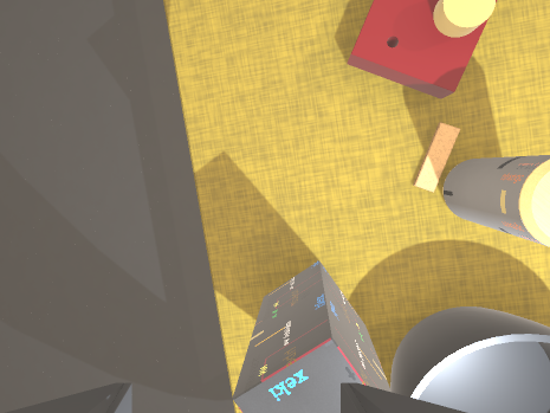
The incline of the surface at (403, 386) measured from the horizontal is 85 degrees.
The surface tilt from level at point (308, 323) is 90 degrees.
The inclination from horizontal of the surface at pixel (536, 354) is 1 degree.
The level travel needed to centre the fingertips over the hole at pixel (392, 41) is 19 cm.
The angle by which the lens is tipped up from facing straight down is 7 degrees.
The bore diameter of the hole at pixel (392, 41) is 1 cm.
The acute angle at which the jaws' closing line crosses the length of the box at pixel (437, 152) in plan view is 70 degrees.
